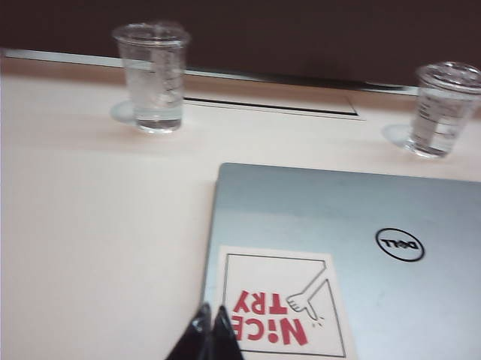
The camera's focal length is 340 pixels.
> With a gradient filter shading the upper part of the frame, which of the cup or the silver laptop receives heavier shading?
the cup
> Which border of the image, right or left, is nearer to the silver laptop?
right
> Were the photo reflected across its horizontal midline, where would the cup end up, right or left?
left
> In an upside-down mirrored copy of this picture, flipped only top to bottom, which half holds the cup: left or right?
left
